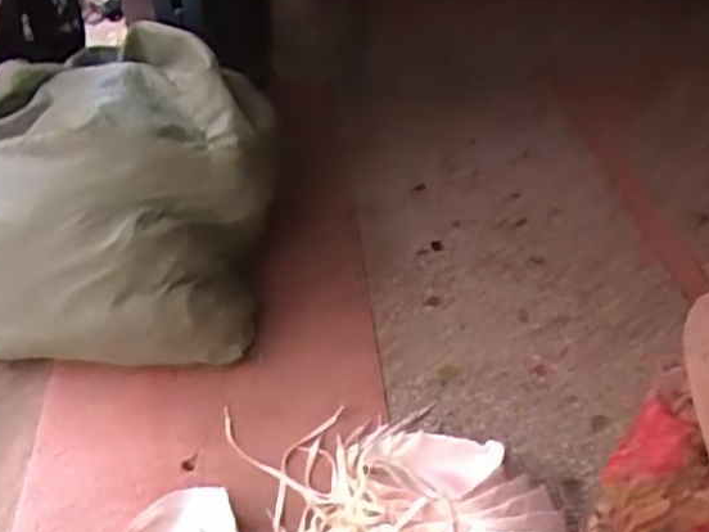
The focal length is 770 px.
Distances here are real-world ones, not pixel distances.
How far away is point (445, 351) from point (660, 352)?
352 millimetres

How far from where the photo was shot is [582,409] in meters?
1.160

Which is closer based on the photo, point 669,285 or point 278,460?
point 278,460

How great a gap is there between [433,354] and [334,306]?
232 mm

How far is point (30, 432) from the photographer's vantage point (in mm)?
1121

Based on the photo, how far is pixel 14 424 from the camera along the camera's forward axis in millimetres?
1136

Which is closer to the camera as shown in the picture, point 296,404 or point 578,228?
point 296,404

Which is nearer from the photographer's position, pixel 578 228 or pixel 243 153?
pixel 243 153

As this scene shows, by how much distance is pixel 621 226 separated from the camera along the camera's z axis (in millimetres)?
1497

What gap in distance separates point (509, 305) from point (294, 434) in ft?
1.471

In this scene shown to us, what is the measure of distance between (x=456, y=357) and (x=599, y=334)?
25.0 centimetres

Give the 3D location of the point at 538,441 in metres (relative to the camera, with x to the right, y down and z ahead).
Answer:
(0.262, 0.249, 1.103)

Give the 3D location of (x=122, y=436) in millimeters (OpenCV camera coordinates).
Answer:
(-331, 243, 1108)

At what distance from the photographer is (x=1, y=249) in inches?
42.78

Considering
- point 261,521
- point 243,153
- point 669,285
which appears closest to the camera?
point 261,521

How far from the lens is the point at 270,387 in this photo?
3.981 ft

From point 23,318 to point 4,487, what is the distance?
9.19 inches

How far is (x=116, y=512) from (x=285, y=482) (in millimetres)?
223

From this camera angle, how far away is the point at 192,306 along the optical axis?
1081mm

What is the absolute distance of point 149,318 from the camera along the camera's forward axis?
1.062m

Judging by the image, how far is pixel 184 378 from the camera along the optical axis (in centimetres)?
119.7

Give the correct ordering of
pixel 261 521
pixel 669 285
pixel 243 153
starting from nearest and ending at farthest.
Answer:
pixel 261 521
pixel 243 153
pixel 669 285

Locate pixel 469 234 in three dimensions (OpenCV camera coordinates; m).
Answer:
(0.225, -0.061, 1.512)
